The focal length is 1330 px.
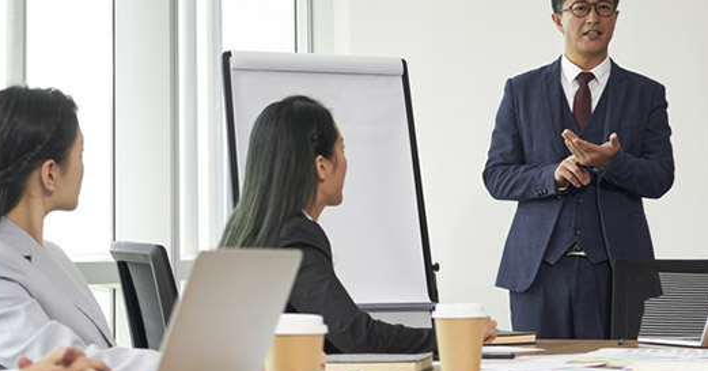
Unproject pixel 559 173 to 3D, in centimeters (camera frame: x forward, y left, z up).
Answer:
(417, -64, 4)

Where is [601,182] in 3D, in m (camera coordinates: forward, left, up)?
(4.44, -0.82, 0.01)

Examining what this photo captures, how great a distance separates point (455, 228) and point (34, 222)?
12.3 ft

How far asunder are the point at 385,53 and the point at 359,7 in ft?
0.92

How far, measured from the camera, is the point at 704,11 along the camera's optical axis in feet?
19.5

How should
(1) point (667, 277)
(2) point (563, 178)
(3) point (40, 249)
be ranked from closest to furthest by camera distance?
(3) point (40, 249) < (1) point (667, 277) < (2) point (563, 178)

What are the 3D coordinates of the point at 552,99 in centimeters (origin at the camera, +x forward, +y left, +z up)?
(464, -69, 30)

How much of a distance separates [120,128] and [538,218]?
1699 mm

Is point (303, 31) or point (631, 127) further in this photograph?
point (303, 31)

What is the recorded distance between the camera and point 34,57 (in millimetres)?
4728

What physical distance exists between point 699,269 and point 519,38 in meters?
3.05

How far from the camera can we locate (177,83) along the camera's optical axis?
5.21 meters

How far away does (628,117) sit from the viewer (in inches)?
180

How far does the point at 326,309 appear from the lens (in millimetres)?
2783

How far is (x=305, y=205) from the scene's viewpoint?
3069 millimetres

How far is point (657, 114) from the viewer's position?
459 cm

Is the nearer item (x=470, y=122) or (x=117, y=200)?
(x=117, y=200)

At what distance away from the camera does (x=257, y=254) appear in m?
1.51

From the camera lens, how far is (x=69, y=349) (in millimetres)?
1610

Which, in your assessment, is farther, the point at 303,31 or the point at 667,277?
the point at 303,31

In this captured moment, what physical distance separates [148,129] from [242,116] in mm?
819

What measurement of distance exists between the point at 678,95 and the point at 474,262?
121 centimetres

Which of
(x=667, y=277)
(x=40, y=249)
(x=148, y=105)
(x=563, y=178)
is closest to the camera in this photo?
(x=40, y=249)
